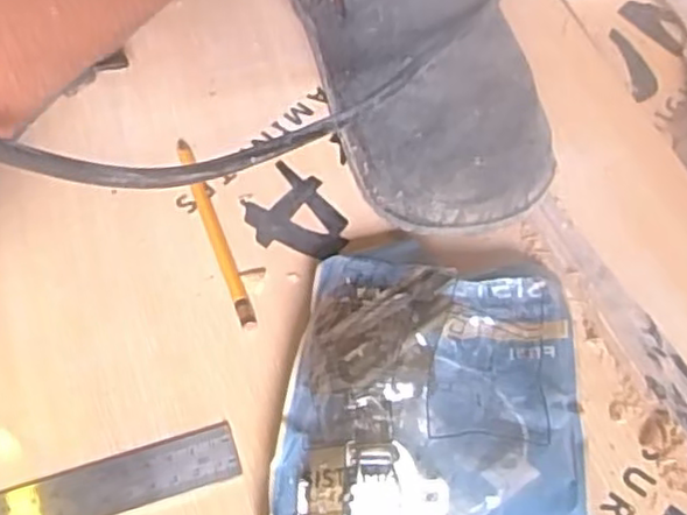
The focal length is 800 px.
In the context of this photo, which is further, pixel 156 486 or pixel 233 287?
pixel 233 287

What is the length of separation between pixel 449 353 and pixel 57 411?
182 mm

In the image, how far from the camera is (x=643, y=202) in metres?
0.426

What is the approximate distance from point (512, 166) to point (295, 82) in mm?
151

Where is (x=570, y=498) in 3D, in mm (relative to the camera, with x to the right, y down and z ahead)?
(87, 92, 303)

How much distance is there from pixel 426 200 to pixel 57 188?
0.654 ft

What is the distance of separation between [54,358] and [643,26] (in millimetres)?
423

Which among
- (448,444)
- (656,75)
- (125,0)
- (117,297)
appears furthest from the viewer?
(656,75)

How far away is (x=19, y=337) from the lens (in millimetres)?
381

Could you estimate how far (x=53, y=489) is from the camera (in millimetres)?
340

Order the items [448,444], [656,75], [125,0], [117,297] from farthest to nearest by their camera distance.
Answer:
[656,75]
[117,297]
[448,444]
[125,0]

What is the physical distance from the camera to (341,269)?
382mm

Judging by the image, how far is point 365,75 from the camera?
1.352 feet

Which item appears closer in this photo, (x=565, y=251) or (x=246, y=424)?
(x=246, y=424)

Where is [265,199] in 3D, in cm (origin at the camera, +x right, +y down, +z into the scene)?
(-4.2, -3.1, 43.0)

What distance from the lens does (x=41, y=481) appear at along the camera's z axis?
34.2cm

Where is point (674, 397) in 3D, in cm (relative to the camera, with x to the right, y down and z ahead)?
(15.0, 6.4, 36.2)

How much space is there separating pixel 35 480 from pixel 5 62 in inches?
8.06

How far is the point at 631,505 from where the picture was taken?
33.7 centimetres

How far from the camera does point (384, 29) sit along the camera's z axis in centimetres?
41.4

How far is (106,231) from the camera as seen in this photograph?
1.356ft

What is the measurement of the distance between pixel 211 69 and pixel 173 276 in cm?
14.9
